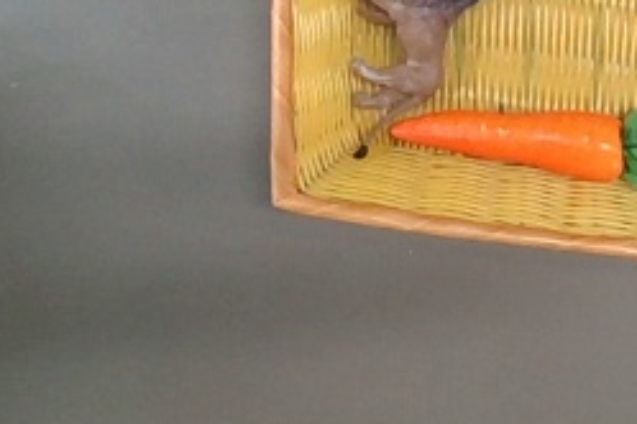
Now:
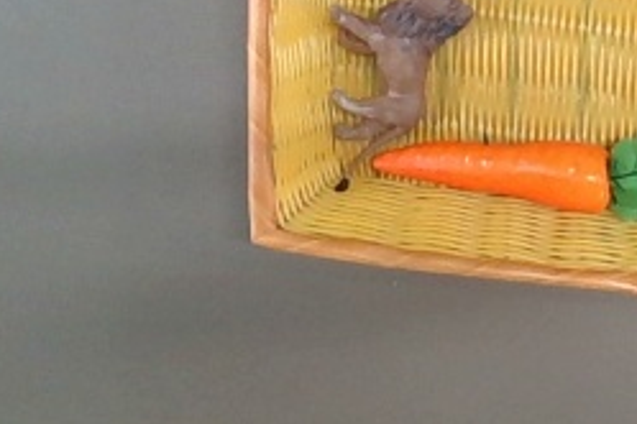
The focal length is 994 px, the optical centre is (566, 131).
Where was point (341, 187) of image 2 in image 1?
[360, 154]
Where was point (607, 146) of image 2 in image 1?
[621, 117]
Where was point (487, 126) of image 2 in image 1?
[503, 96]
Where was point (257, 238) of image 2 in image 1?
[278, 201]
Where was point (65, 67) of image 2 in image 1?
[89, 35]
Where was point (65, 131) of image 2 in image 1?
[88, 97]
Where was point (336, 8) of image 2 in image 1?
out of view
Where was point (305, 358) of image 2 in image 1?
[322, 323]
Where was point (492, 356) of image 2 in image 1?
[505, 322]
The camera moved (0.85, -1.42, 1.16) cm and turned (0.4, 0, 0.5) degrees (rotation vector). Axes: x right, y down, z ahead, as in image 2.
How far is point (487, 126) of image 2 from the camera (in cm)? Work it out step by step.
Match in image 1: (503, 96)
Lens distortion: small
Without the rotation = (503, 96) rotated by (-0.4, 0, -0.5) degrees = (503, 103)
Shift in y = 103 − 126 = -23 px
Pixels from centre = 103 − 131 = -28 px
Depth = (focal length × move down − pixels from centre × move ahead) ÷ shift = (994 × (-1.42) − (-28) × 1.16) ÷ (-23) = (-1411.48 − (-32.48)) ÷ (-23) = -1379 ÷ (-23) = 60.0 cm
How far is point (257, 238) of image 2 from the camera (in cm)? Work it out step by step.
Match in image 1: (278, 201)
Lens distortion: small
Without the rotation = (278, 201) rotated by (-0.4, 0, -0.5) degrees = (279, 210)
Shift in y = 210 − 238 = -28 px
Pixels from centre = 210 − 131 = 79 px
Depth = (focal length × move down − pixels from centre × move ahead) ÷ shift = (994 × (-1.42) − 79 × 1.16) ÷ (-28) = (-1411.48 − 91.64) ÷ (-28) = -1503.12 ÷ (-28) = 53.7 cm
